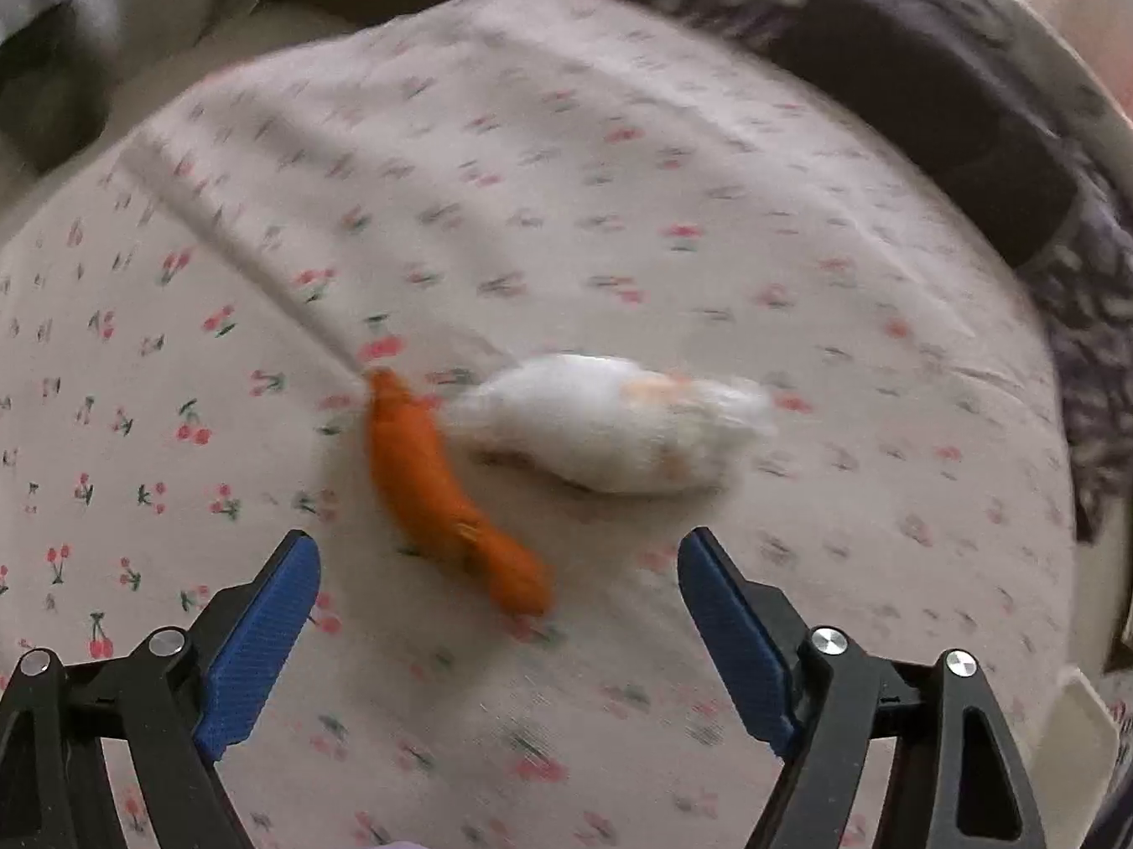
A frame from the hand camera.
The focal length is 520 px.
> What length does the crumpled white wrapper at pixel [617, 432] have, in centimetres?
~9.2cm
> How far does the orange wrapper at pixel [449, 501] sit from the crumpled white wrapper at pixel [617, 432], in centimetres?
~4.7cm
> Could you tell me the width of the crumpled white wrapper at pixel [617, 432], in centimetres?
~3.8cm
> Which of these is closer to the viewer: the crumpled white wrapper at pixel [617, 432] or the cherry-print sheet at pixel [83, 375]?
the crumpled white wrapper
